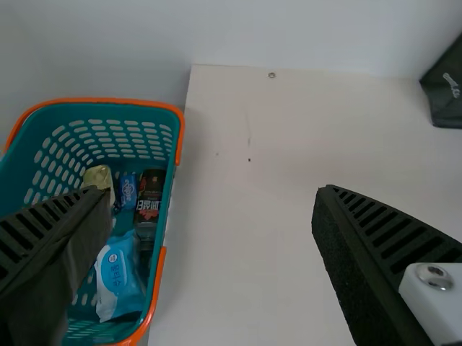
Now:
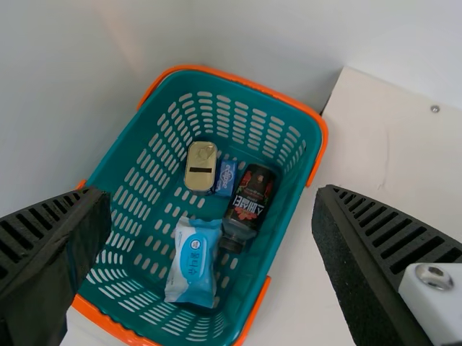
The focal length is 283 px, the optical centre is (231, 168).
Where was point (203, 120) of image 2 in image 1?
[89, 147]
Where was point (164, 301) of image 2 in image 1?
[100, 322]
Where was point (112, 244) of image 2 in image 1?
hidden
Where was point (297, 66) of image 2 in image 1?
[157, 76]
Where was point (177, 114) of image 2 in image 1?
[56, 148]
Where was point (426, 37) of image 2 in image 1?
[234, 23]
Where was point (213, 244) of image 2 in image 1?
[130, 251]
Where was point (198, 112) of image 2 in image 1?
[79, 142]
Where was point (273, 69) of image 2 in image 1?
[140, 85]
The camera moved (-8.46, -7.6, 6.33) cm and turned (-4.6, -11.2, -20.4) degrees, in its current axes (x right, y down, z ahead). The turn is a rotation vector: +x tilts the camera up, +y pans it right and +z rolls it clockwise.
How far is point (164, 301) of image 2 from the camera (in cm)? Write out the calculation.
Same point in image 1: (100, 322)
Lens distortion: small
Corrected for the turn = (100, 322) rotated by (4.6, 11.2, 20.4) degrees = (129, 244)
Parallax in y = 244 − 301 = -57 px
Pixels from centre = 244 − 168 = 76 px
Depth = (focal length × move down − pixels from centre × move ahead) ÷ parallax = (283 × (-7.6) − 76 × 6.33) ÷ (-57) = (-2150.8 − 481.08) ÷ (-57) = -2631.88 ÷ (-57) = 46.2 cm
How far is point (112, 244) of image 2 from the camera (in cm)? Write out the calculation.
Same point in image 1: hidden, so can't triangulate
Depth ≈ 46.0 cm
